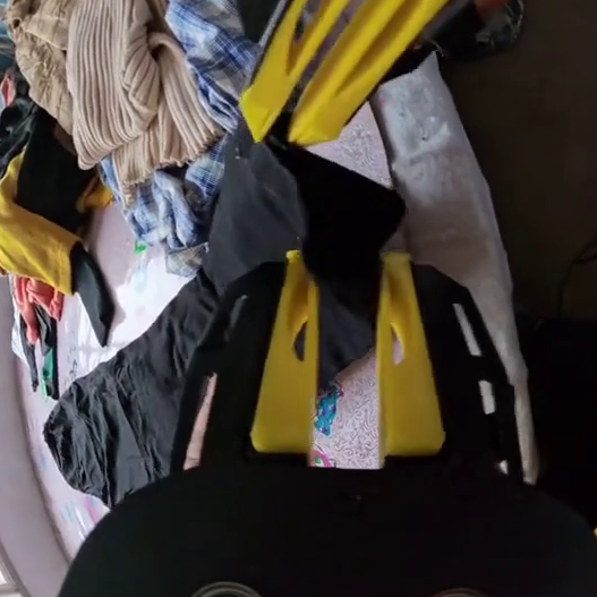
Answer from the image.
distance from camera to pixel [267, 449] = 2.7 in.
nearer to lens (pixel [187, 343] / pixel [233, 384]) = Pixel [233, 384].
pixel [184, 146] depth value = 10.1 in.
depth at pixel [414, 440] = 2.5 in.
pixel [242, 420] depth value = 2.8 in.
